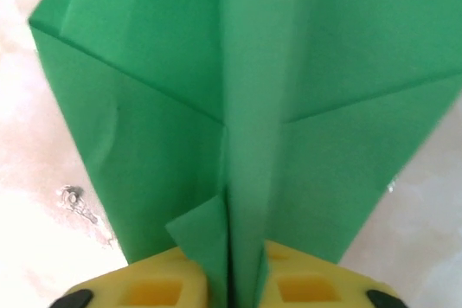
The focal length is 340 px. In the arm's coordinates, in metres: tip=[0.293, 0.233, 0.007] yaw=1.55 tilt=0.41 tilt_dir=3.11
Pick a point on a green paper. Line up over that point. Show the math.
Green paper: at (270, 61)
Where the gripper would land: (231, 254)
Offset right in the image ≈ 0.010 m
Offset up in the image ≈ 0.052 m
Image right, in the arm's axes = (cos(yaw), sin(yaw)) = (cos(1.55), sin(1.55)) = (0.021, 1.000)
Image up, in the arm's axes = (-sin(yaw), cos(yaw)) = (-1.000, 0.021)
Move = offset right × image right + offset up × image up = 0.010 × (0.021, 1.000) + 0.052 × (-1.000, 0.021) = (-0.052, 0.011) m
Target = tip + move = (0.293, 0.233) + (-0.052, 0.011) = (0.241, 0.244) m
Length of the move = √((-0.052)² + 0.011²) = 0.053 m
Lined up before moving (within 0.02 m)? 0.053 ≥ 0.02, so no
